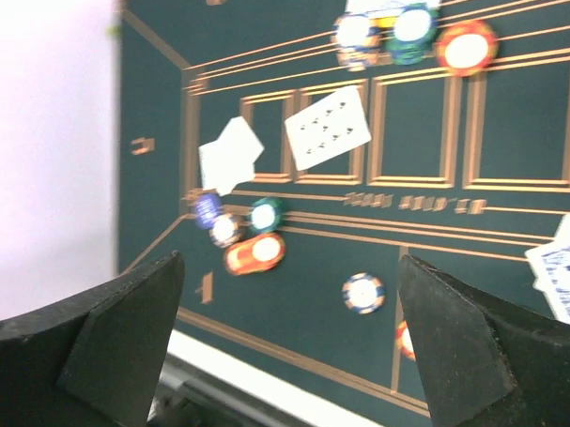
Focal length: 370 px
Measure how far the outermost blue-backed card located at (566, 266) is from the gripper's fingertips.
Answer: Around 24.5 centimeters to the outermost blue-backed card located at (566, 266).
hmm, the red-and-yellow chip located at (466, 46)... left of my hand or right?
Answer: Right, judging by the image.
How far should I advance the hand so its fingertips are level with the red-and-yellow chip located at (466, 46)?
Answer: Approximately 21.4 centimeters.
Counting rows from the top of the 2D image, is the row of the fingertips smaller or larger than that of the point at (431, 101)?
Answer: The row number is larger for the fingertips.
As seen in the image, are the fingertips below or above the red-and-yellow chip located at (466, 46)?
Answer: In the image, the fingertips are below the red-and-yellow chip located at (466, 46).
